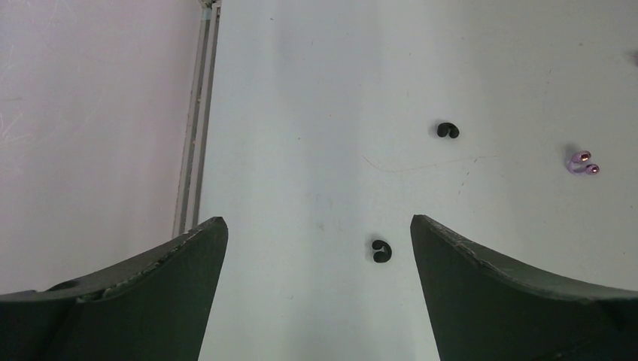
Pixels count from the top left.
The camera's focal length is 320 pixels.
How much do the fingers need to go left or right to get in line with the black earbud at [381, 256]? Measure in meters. Just about 0.072 m right.
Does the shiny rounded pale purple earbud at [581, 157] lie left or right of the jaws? From what I can see, right.
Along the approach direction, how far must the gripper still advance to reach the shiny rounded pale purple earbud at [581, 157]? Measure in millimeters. 175 mm along the approach axis.
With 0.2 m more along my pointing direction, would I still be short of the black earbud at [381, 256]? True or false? false
